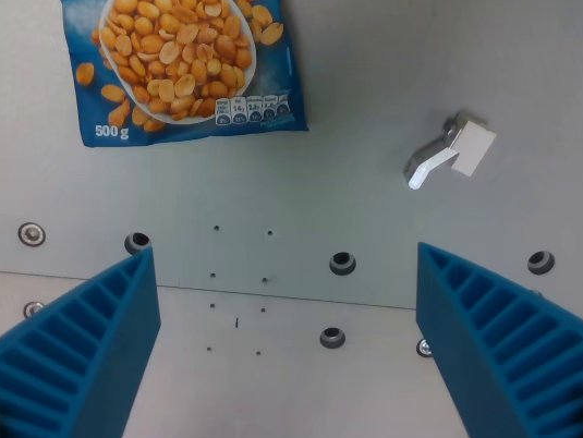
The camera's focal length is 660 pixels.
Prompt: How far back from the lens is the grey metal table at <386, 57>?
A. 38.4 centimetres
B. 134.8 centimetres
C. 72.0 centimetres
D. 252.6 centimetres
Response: A.

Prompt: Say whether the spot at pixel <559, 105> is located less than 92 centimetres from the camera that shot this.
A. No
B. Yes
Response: B.

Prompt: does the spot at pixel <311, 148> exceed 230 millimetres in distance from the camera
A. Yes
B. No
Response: A.

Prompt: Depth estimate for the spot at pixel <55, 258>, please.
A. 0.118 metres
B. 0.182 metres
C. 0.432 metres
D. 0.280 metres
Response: C.

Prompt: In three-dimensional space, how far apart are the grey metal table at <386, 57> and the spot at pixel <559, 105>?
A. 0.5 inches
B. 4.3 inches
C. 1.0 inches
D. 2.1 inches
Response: B.

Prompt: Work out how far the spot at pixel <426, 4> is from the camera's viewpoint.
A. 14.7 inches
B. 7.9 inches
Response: A.

